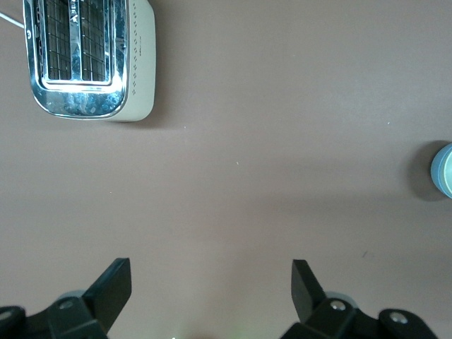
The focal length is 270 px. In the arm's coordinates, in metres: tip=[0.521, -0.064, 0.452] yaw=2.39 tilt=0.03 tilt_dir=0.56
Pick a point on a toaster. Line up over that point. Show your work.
Toaster: pixel (88, 57)
Going straight down, the gripper lands at: (225, 176)
Gap right in the image ≈ -0.208 m
Gap up in the image ≈ 0.216 m
Image right, in the arm's axes = (cos(yaw), sin(yaw)) = (cos(2.39), sin(2.39)) = (-0.731, 0.683)
Image up, in the arm's axes = (-sin(yaw), cos(yaw)) = (-0.683, -0.731)
Move = gap right × image right + gap up × image up = -0.208 × (-0.731, 0.683) + 0.216 × (-0.683, -0.731) = (0.005, -0.300) m
Goal = tip + move = (0.521, -0.064) + (0.005, -0.300) = (0.526, -0.364) m
Length of the move = √(0.005² + (-0.300)²) = 0.300 m
Lined up before the move (within 0.02 m)? 0.300 ≥ 0.02, so no
